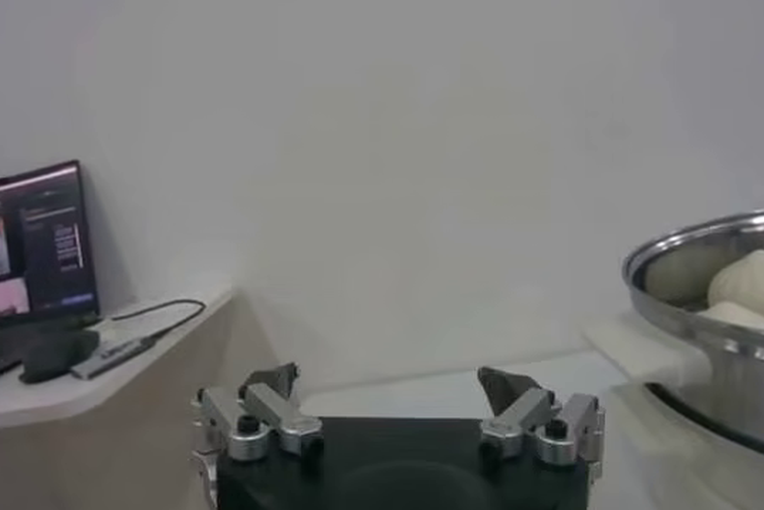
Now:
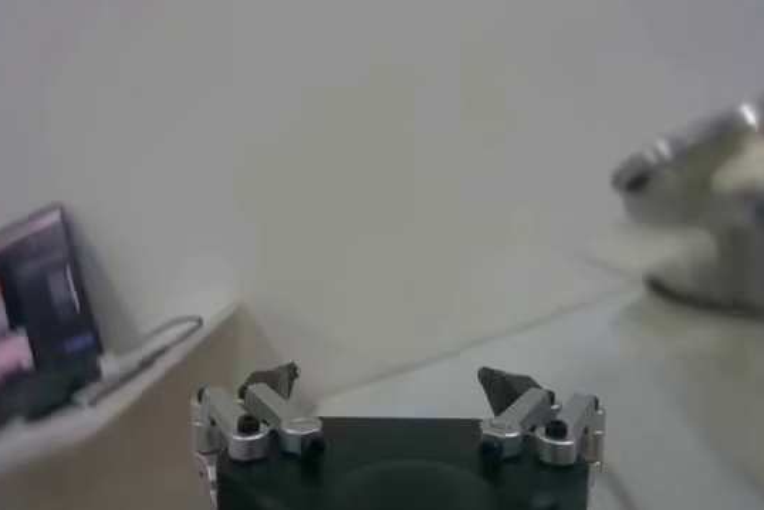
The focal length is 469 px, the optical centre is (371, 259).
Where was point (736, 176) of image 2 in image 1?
[739, 282]
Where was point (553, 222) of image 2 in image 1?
[556, 269]
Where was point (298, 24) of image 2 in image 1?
[346, 30]
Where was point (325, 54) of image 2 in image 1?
[368, 65]
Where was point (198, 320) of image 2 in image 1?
[199, 304]
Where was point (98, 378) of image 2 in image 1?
[97, 347]
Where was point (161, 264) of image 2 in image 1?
[169, 238]
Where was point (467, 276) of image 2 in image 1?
[465, 305]
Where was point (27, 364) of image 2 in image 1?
[22, 309]
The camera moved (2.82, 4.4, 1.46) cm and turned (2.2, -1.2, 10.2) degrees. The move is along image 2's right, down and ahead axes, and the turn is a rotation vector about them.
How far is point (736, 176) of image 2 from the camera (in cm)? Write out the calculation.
In image 1: (739, 282)
Lens distortion: small
Without the rotation = (739, 282) rotated by (-2.2, 1.2, -10.2) degrees = (755, 233)
Disparity in y = 233 - 176 = 57 px
Pixels from centre = 233 - 259 = -26 px
Depth = (focal length * move down - pixels from centre * move ahead) / disparity = (469 * 4.4 - (-26) * 1.46) / 57 = (2063.6 - (-37.96)) / 57 = 2101.56 / 57 = 36.9 cm
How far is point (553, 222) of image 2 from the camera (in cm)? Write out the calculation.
In image 1: (556, 269)
Lens distortion: small
Without the rotation = (556, 269) rotated by (-2.2, 1.2, -10.2) degrees = (568, 253)
Disparity in y = 253 - 222 = 31 px
Pixels from centre = 253 - 259 = -6 px
Depth = (focal length * move down - pixels from centre * move ahead) / disparity = (469 * 4.4 - (-6) * 1.46) / 31 = (2063.6 - (-8.76)) / 31 = 2072.36 / 31 = 66.9 cm
